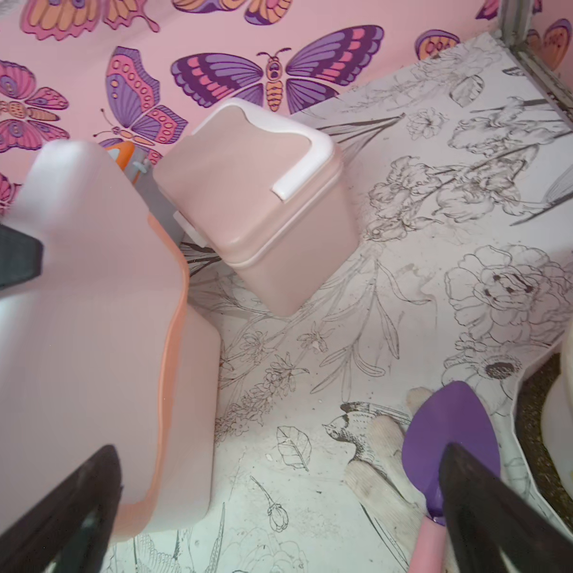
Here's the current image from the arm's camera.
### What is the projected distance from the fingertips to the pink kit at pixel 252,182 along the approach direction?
10.5 in

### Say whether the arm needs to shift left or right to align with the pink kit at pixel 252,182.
left

